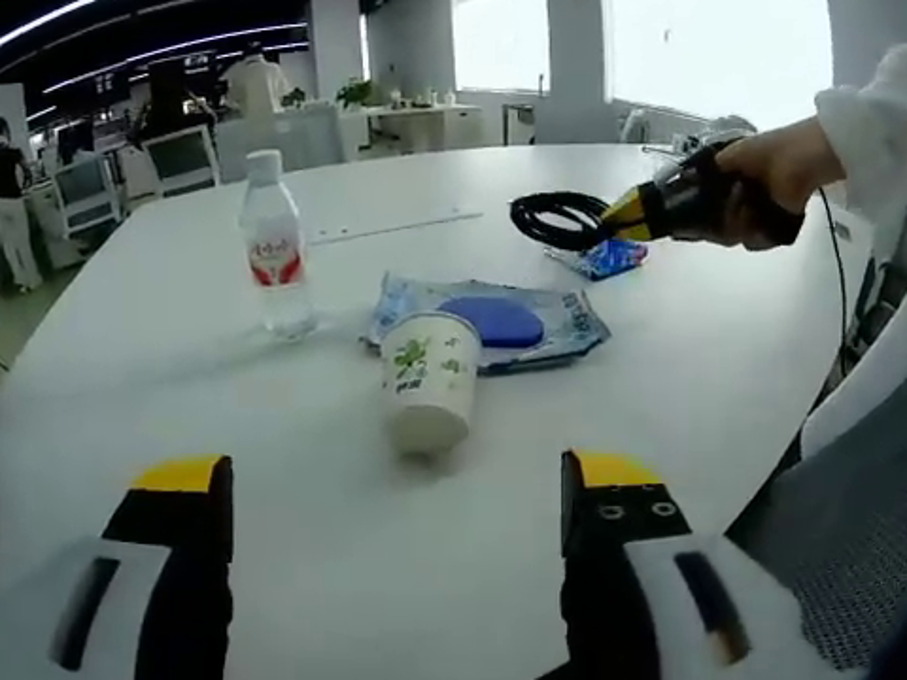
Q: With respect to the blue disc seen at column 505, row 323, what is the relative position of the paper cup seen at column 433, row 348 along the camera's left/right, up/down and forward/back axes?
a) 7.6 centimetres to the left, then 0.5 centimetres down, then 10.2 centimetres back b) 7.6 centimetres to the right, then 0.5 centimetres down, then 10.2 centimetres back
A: a) 7.6 centimetres to the left, then 0.5 centimetres down, then 10.2 centimetres back
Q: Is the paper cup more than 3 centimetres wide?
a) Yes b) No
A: a) Yes
